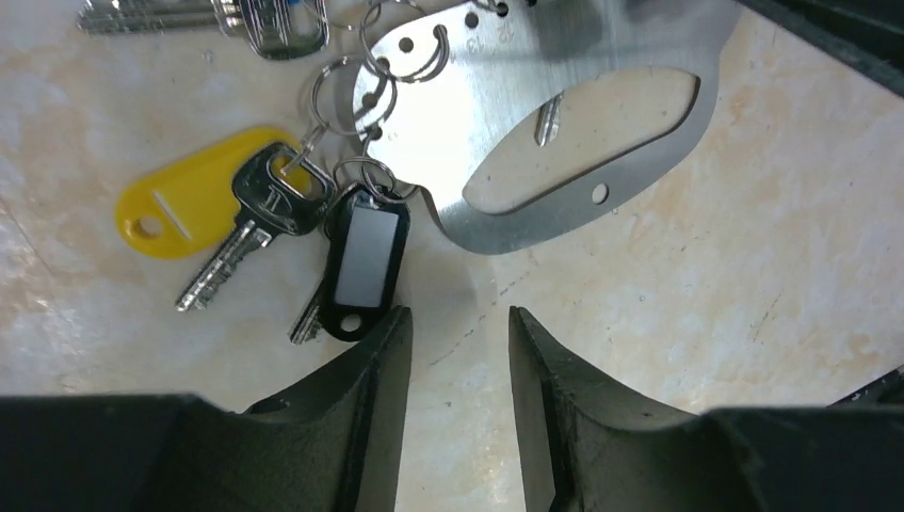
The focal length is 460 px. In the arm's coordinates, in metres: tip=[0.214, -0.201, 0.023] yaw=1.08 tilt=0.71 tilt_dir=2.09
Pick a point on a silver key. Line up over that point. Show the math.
Silver key: at (550, 111)
Where the gripper would land: (445, 303)
Gap right in the image ≈ 0.037 m
Gap up in the image ≈ 0.064 m
Image right, in the arm's axes = (cos(yaw), sin(yaw)) = (cos(1.08), sin(1.08)) = (0.471, 0.882)
Image up, in the arm's axes = (-sin(yaw), cos(yaw)) = (-0.882, 0.471)
Move = gap right * image right + gap up * image up = 0.037 * (0.471, 0.882) + 0.064 * (-0.882, 0.471) = (-0.039, 0.063) m
Target = tip + move = (0.214, -0.201) + (-0.039, 0.063) = (0.175, -0.138) m
Length of the move = sqrt((-0.039)^2 + 0.063^2) = 0.074 m
Lined up before the move (within 0.02 m)? 0.074 >= 0.02, so no
